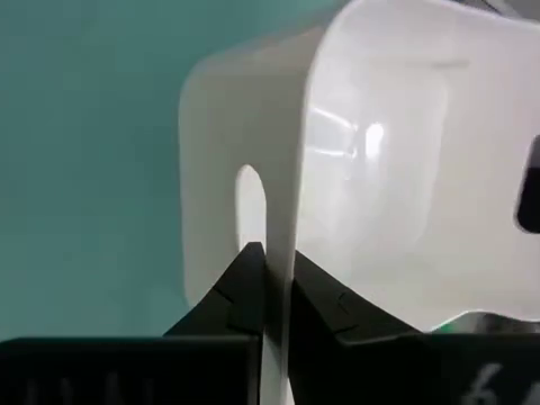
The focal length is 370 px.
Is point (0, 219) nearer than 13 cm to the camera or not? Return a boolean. False
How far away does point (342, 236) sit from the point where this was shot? Approximately 22.6 cm.
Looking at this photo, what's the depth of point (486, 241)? Approximately 25.2 cm.
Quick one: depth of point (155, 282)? Approximately 33.2 cm.
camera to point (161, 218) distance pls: Approximately 33.2 cm.
